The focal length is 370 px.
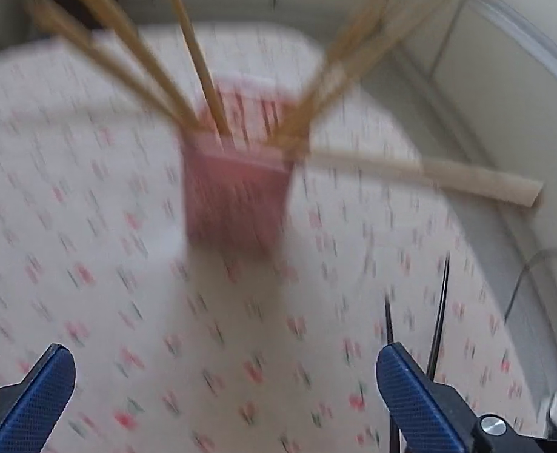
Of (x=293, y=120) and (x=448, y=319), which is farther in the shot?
(x=448, y=319)

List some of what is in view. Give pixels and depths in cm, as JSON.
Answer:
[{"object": "cherry-print tablecloth", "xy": [16, 286], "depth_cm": 22.6}, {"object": "pink slotted holder", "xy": [236, 189], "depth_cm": 22.9}]

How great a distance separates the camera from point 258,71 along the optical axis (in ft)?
1.466

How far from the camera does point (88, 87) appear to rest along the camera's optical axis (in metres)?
0.374

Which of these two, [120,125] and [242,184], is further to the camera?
[120,125]

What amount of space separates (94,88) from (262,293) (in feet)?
1.002

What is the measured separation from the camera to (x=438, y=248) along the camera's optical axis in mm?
337

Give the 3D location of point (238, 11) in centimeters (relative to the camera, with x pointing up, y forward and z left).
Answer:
(73.4, 112.0, 11.3)

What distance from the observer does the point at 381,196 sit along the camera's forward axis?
14.23 inches

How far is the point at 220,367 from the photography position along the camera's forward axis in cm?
23.1

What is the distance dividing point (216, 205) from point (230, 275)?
0.191 feet

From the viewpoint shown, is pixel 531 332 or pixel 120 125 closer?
pixel 120 125

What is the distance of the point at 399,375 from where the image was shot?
0.314 feet

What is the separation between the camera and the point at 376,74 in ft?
3.636

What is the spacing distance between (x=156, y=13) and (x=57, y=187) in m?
1.042

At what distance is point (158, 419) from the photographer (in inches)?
7.86

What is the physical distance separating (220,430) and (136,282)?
120 mm

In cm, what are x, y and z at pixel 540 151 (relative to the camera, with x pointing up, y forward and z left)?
(16.5, 65.2, -57.4)
